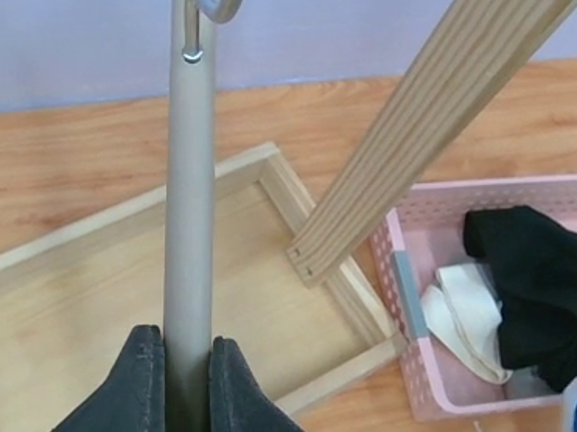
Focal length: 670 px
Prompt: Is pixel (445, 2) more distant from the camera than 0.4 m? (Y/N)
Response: Y.

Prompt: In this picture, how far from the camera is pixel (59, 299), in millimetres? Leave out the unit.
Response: 587

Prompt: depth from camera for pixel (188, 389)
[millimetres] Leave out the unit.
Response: 124

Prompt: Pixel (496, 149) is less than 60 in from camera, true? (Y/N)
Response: Y.

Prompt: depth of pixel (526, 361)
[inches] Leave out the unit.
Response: 23.9

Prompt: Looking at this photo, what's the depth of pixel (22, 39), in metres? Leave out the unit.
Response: 0.600

